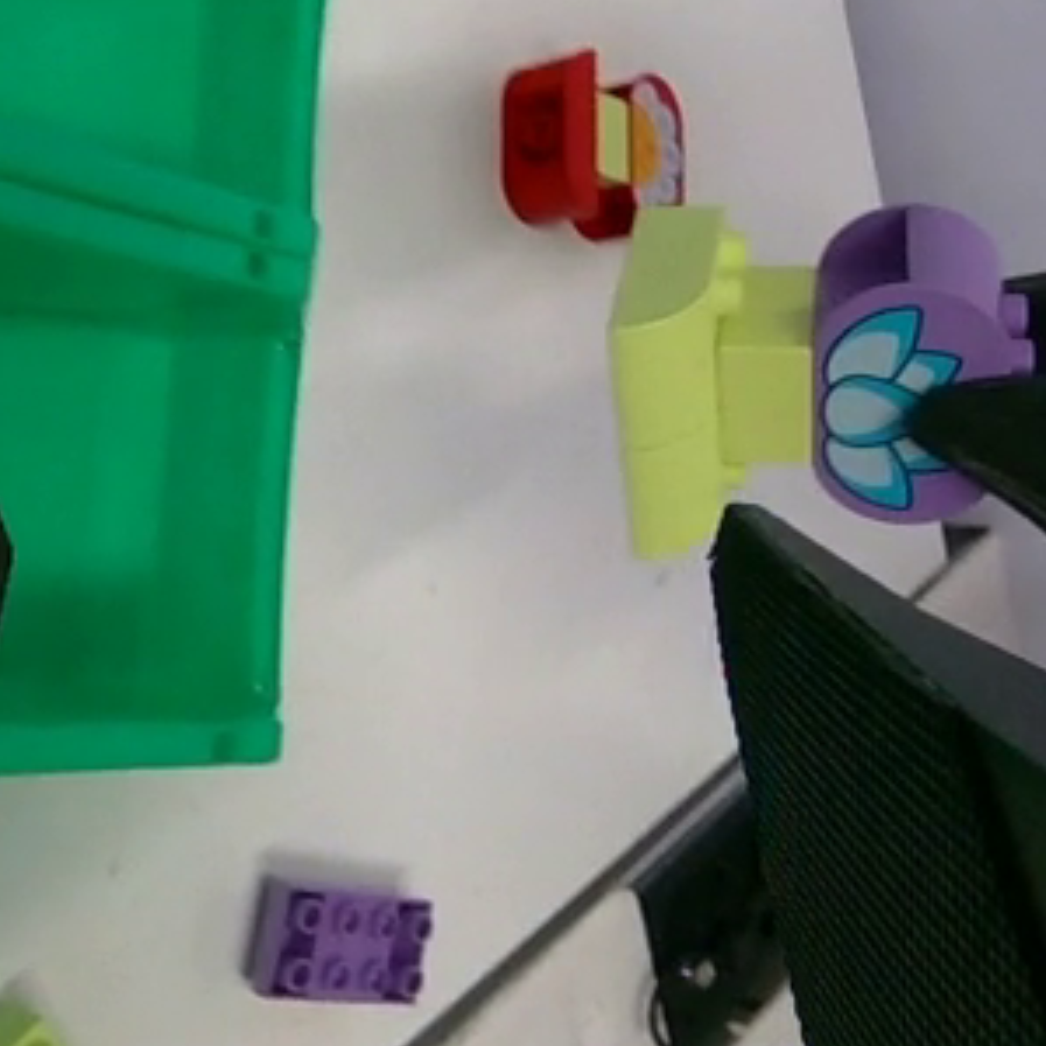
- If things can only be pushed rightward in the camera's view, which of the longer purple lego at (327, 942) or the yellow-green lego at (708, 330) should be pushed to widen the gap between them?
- The yellow-green lego.
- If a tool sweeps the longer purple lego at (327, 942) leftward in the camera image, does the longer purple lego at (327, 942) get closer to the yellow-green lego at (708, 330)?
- No.
